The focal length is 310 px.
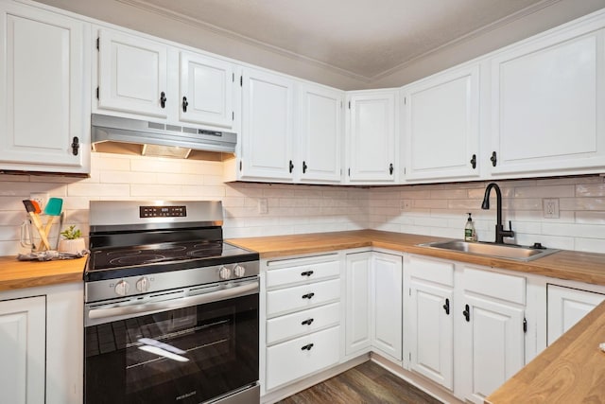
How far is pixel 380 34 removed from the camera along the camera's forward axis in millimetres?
2357

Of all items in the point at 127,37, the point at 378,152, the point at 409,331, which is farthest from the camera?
the point at 378,152

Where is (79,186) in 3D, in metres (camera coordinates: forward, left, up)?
(1.86, 1.33, 0.09)

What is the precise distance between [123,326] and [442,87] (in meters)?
2.38

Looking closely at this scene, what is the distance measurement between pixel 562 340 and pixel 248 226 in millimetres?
2042

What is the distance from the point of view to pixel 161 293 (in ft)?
4.79

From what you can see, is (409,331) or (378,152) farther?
(378,152)

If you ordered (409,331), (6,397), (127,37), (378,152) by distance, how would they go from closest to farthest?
(6,397)
(127,37)
(409,331)
(378,152)

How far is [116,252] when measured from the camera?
5.80 ft

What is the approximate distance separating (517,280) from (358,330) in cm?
111

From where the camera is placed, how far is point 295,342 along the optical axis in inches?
77.3

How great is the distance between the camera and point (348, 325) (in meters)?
2.21

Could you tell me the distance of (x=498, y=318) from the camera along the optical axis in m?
1.64

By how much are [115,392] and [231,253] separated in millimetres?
793

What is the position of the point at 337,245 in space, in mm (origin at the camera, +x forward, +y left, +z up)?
(2109, -234, -294)

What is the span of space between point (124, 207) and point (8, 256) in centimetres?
59

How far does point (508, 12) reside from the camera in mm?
2074

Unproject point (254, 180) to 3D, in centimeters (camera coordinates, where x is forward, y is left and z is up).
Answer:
(219, 34, 15)

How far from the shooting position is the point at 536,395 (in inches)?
20.1

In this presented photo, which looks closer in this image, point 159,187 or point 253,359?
point 253,359

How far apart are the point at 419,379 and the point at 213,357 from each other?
54.4 inches

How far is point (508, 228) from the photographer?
213 centimetres

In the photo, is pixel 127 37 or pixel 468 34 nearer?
pixel 127 37
